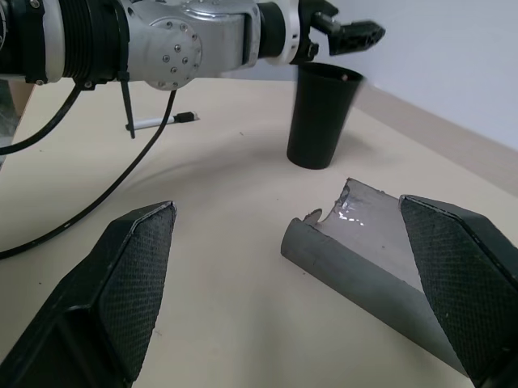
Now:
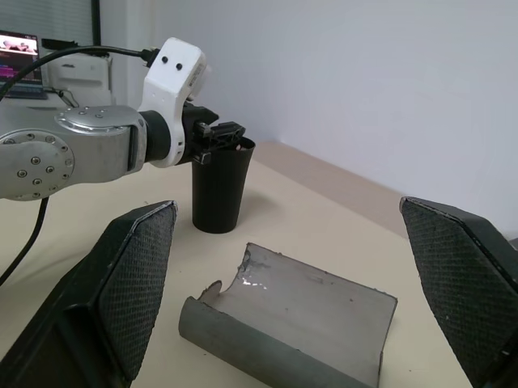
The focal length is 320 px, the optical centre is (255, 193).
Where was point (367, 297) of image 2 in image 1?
hidden
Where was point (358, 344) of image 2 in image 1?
hidden
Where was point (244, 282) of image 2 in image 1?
[341, 216]
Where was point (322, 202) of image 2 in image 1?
[423, 150]
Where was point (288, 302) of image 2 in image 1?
[386, 241]
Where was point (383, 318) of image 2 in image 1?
hidden
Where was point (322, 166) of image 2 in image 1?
[423, 114]
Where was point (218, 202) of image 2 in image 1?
[317, 136]
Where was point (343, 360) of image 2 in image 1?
hidden
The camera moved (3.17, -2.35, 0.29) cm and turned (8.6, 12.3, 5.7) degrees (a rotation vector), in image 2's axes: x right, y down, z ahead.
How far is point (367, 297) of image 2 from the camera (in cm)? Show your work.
In image 1: hidden, so can't triangulate
Depth ≈ 31.5 cm
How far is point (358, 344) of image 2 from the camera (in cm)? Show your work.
In image 1: hidden, so can't triangulate
Depth ≈ 26.3 cm
